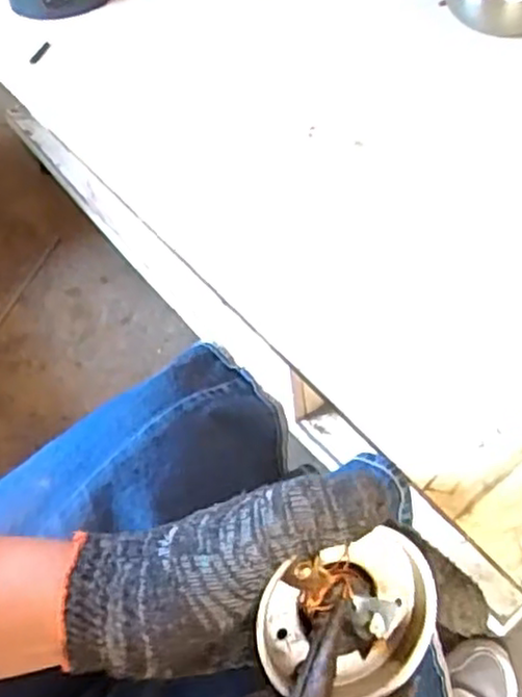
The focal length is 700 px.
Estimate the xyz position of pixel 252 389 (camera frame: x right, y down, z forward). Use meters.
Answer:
(-0.006, 0.027, 0.465)

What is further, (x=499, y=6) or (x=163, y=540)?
(x=499, y=6)

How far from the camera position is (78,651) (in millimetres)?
292

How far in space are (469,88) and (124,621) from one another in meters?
0.696

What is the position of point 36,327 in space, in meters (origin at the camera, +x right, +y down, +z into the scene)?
(-0.361, -0.036, 1.146)

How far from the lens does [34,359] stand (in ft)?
3.649

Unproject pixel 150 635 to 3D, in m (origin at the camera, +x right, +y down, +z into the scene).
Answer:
(-0.041, 0.106, 0.271)

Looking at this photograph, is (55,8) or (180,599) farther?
(55,8)

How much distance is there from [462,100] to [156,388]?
1.792 feet

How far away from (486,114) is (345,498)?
0.640 m

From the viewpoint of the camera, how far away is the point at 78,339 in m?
1.131

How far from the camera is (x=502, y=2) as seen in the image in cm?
67.7

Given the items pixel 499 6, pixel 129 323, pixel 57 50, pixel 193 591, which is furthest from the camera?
pixel 129 323

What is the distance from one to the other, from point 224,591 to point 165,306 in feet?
2.818

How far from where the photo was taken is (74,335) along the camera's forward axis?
1.136m

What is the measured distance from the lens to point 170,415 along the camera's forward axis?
42.4 cm

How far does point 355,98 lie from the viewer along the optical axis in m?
0.846

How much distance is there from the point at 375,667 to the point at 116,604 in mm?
108

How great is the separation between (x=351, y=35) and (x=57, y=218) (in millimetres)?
670

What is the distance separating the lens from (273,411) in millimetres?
458

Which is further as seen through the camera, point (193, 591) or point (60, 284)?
point (60, 284)

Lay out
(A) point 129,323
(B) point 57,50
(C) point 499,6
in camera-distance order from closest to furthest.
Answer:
(C) point 499,6
(B) point 57,50
(A) point 129,323

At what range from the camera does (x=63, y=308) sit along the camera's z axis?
116.0 centimetres
